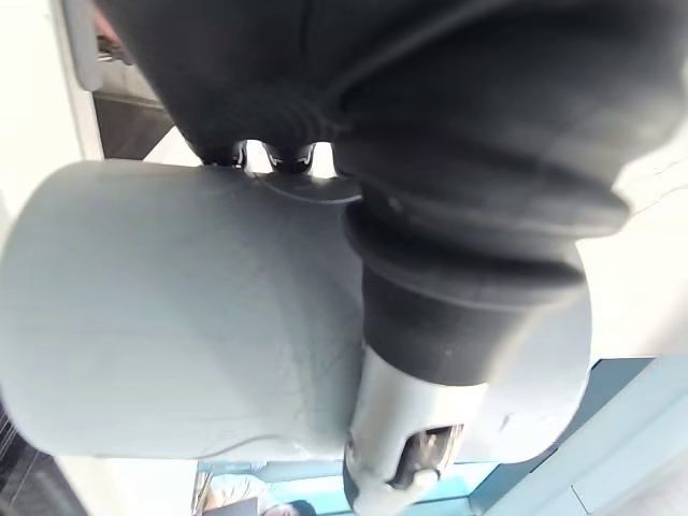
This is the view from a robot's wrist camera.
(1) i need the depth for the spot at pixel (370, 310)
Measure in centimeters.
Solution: 6.6
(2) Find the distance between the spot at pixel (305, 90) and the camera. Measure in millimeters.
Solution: 61
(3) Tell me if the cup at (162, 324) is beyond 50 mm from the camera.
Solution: Yep
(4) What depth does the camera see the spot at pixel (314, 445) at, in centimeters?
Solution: 9.1
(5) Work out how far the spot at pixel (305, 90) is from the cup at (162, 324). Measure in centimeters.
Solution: 6.3
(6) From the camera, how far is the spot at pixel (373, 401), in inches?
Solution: 2.9
